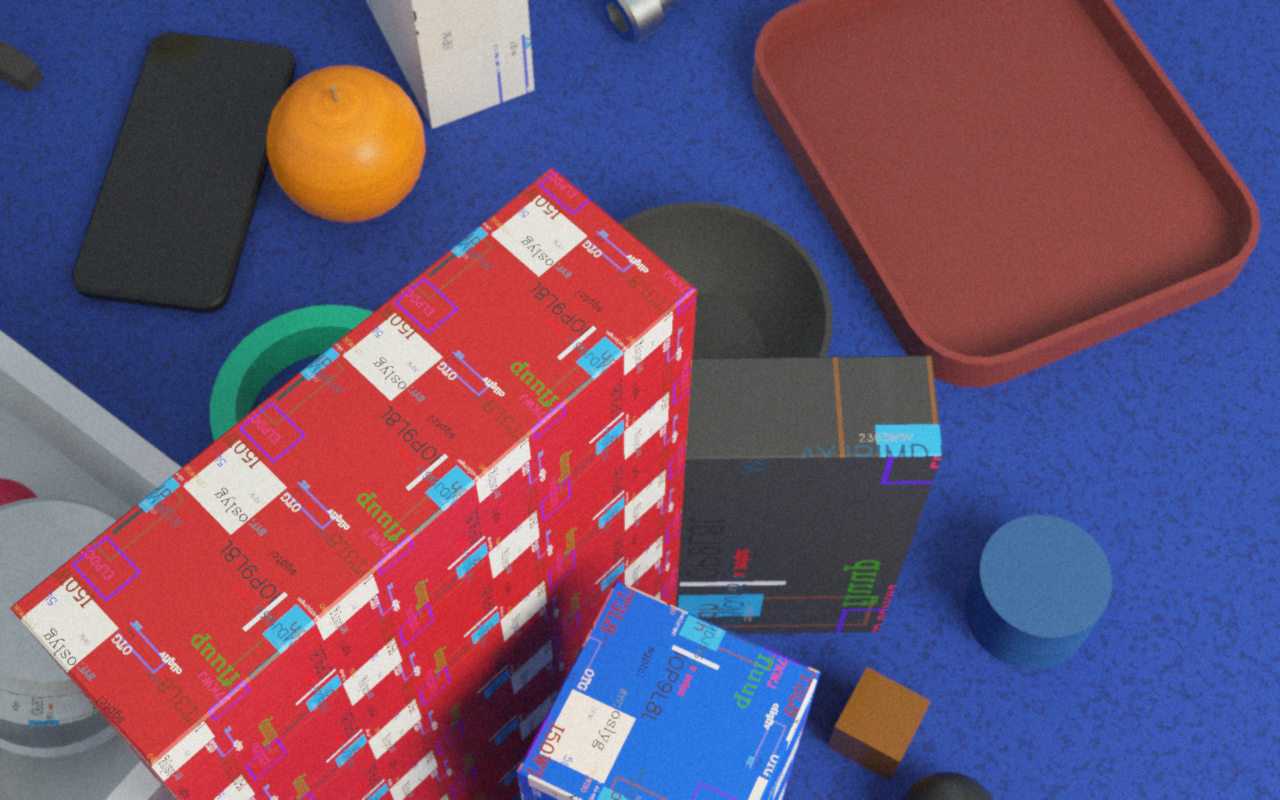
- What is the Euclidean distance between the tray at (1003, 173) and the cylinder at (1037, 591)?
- around 231 mm
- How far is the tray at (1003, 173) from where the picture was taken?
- around 862 mm
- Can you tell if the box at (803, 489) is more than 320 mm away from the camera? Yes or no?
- yes
